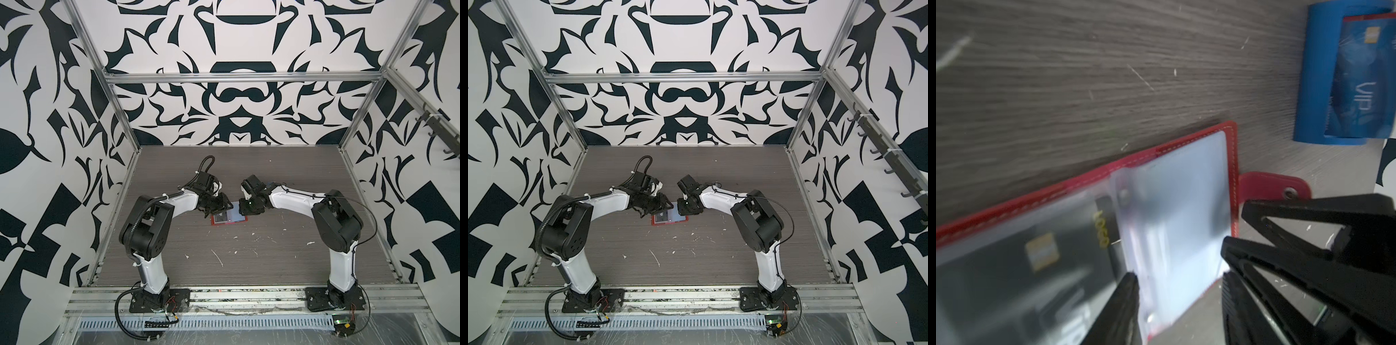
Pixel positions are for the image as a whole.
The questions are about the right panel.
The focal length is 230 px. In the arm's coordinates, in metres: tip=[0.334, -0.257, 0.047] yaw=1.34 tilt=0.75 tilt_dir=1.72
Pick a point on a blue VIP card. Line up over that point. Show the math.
Blue VIP card: at (1363, 79)
Going straight down, the gripper lands at: (1148, 267)
Gap right in the image ≈ 0.181 m
Gap up in the image ≈ 0.089 m
Image right, in the arm's axes = (cos(yaw), sin(yaw)) = (cos(1.34), sin(1.34)) = (0.229, 0.973)
Image up, in the arm's axes = (-sin(yaw), cos(yaw)) = (-0.973, 0.229)
Move = gap right × image right + gap up × image up = 0.181 × (0.229, 0.973) + 0.089 × (-0.973, 0.229) = (-0.045, 0.196) m
Goal = tip + move = (0.334, -0.257) + (-0.045, 0.196) = (0.289, -0.061) m
Length of the move = √((-0.045)² + 0.196²) = 0.201 m
Already lined up (within 0.02 m)? 0.201 ≥ 0.02, so no
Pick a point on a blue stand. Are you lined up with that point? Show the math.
Blue stand: at (1317, 68)
Going straight down, the gripper lands at: (1148, 267)
Gap right in the image ≈ 0.160 m
Gap up in the image ≈ 0.097 m
Image right, in the arm's axes = (cos(yaw), sin(yaw)) = (cos(1.34), sin(1.34)) = (0.229, 0.973)
Image up, in the arm's axes = (-sin(yaw), cos(yaw)) = (-0.973, 0.229)
Move = gap right × image right + gap up × image up = 0.160 × (0.229, 0.973) + 0.097 × (-0.973, 0.229) = (-0.058, 0.178) m
Goal = tip + move = (0.334, -0.257) + (-0.058, 0.178) = (0.276, -0.079) m
Length of the move = √((-0.058)² + 0.178²) = 0.187 m
Lined up (within 0.02 m)? 0.187 ≥ 0.02, so no
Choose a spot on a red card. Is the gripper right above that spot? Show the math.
Red card: at (1380, 15)
Going straight down, the gripper lands at: (1148, 267)
Gap right in the image ≈ 0.184 m
Gap up in the image ≈ 0.132 m
Image right, in the arm's axes = (cos(yaw), sin(yaw)) = (cos(1.34), sin(1.34)) = (0.229, 0.973)
Image up, in the arm's axes = (-sin(yaw), cos(yaw)) = (-0.973, 0.229)
Move = gap right × image right + gap up × image up = 0.184 × (0.229, 0.973) + 0.132 × (-0.973, 0.229) = (-0.086, 0.209) m
Goal = tip + move = (0.334, -0.257) + (-0.086, 0.209) = (0.248, -0.048) m
Length of the move = √((-0.086)² + 0.209²) = 0.226 m
Lined up (within 0.02 m)? 0.226 ≥ 0.02, so no
